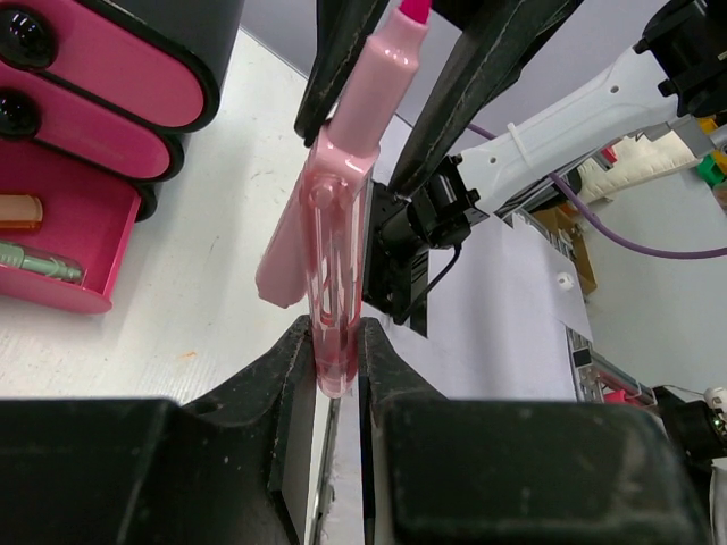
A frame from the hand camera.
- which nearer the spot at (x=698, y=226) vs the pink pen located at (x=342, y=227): The pink pen located at (x=342, y=227).
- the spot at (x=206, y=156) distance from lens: 46.3 cm.
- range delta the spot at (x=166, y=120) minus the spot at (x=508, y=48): 18.6 cm.
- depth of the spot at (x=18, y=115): 25.4 cm.
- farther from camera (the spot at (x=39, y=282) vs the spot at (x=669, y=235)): The spot at (x=669, y=235).
